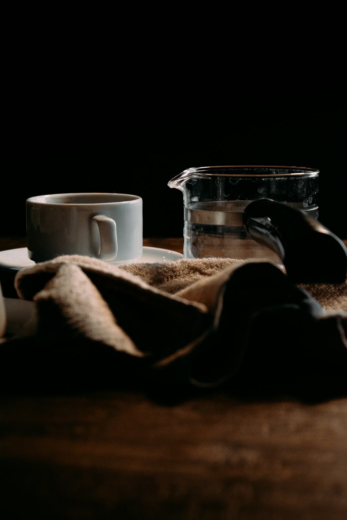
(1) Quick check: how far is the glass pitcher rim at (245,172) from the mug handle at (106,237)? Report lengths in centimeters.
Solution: 12cm
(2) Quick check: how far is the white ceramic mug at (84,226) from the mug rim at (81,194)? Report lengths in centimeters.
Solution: 8cm
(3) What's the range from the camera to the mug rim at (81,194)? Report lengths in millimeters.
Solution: 595mm
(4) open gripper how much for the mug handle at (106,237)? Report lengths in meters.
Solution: 0.01m
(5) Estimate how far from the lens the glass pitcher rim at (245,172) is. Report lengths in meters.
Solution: 0.56m
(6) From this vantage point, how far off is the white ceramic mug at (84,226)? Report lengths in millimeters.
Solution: 519mm
